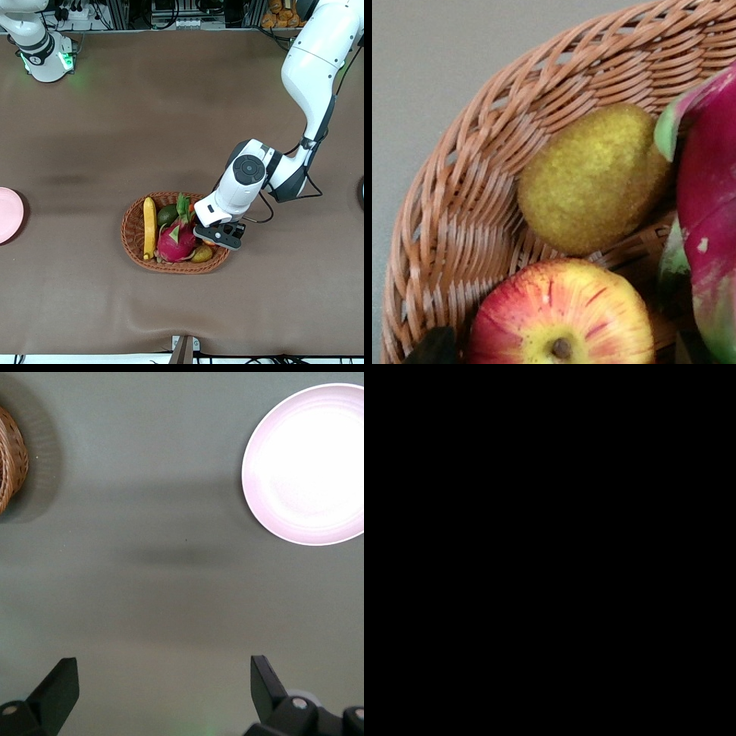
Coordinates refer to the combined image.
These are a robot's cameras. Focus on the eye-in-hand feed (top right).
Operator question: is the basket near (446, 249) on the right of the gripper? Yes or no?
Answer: No.
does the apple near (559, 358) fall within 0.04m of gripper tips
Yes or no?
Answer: Yes.
